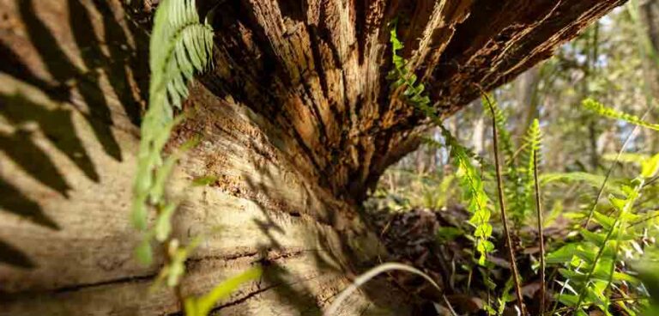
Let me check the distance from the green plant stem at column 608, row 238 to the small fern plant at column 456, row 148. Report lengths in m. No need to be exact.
Roughly 0.24 metres in a straight line.

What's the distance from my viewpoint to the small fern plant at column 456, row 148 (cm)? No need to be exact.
67 centimetres or so.

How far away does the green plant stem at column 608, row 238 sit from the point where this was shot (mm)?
The camera is 599 millimetres from the green plant stem at column 608, row 238.

